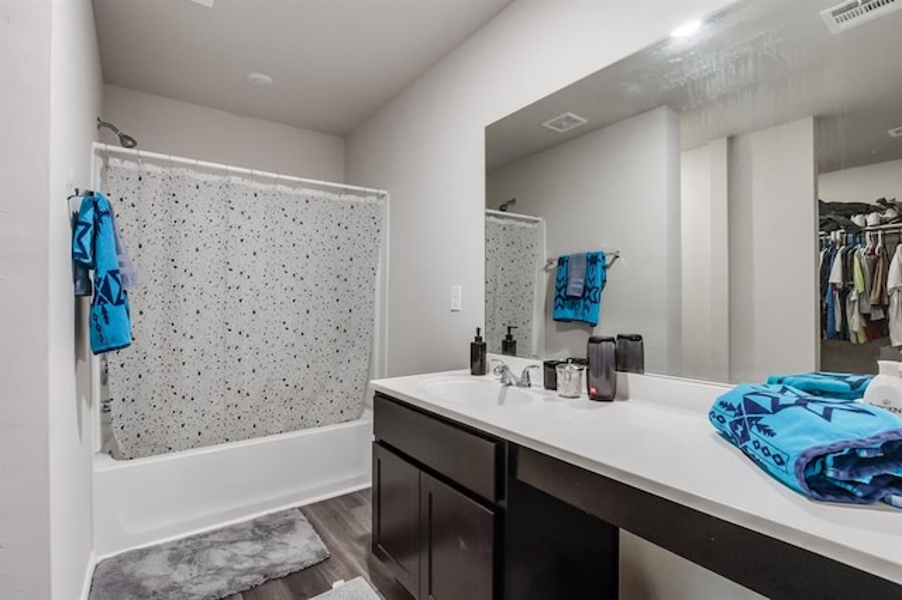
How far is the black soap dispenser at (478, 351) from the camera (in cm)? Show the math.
Endpoints: (478, 327), (478, 376)
Real span ≈ 22.7 cm
Span in the image = 376 - 327 = 49 px
Focal length ≈ 430 px
Distance = focal length * real span / span in the image = 430 * 22.7 / 49 = 199.2 cm
